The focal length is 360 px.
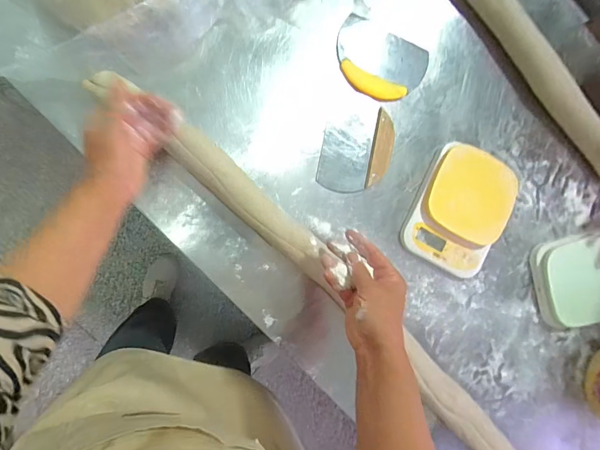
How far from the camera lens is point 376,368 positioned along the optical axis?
410 mm

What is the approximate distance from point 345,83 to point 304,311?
1.210 feet

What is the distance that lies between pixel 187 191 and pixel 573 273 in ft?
2.131

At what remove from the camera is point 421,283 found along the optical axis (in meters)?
0.616

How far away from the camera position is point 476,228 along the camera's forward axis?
614 mm

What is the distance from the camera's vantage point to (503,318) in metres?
0.652

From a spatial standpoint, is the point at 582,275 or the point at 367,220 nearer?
the point at 367,220

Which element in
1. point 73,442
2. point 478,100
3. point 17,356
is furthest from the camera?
point 478,100

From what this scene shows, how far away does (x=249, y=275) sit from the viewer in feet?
1.779

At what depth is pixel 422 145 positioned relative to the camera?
0.623m

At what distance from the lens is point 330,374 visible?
0.574 m

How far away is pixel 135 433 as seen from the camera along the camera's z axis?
38.0cm

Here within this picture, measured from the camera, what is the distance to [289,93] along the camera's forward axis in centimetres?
56.4

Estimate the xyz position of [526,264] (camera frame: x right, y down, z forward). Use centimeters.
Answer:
(38.4, 6.7, 66.4)

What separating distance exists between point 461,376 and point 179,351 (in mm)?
898

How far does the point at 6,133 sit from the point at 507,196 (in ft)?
4.650

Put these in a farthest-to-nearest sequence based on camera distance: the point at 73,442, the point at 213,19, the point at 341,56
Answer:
the point at 341,56, the point at 213,19, the point at 73,442

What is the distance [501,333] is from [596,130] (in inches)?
14.66

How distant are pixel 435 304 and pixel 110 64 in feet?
2.051

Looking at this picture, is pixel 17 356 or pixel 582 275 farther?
pixel 582 275

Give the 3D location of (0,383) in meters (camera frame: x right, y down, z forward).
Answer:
(-0.237, 0.125, 0.265)

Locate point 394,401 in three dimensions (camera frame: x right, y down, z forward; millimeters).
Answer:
(97, 187, 401)

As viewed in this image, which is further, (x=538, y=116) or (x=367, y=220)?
(x=538, y=116)
